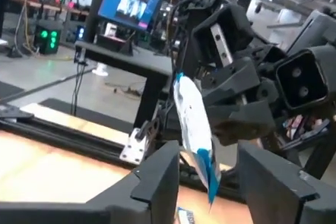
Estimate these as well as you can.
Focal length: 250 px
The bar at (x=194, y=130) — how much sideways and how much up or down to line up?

Before approaching the bar at (x=194, y=130), the arm must first move 0.6 centimetres to the left and 0.7 centimetres up.

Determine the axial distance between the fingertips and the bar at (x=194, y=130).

The axial distance from the jaws to the bar at (x=194, y=130) is 1.1 centimetres.

